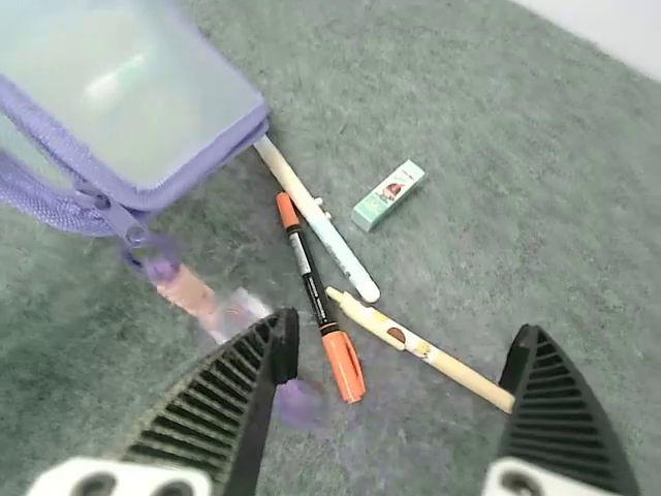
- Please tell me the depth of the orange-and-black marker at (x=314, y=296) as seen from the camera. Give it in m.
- Roughly 0.289 m.
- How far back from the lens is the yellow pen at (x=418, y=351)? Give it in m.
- Looks like 0.282 m.
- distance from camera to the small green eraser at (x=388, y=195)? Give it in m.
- 0.321 m or so.
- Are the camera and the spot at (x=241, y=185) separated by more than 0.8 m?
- Nope
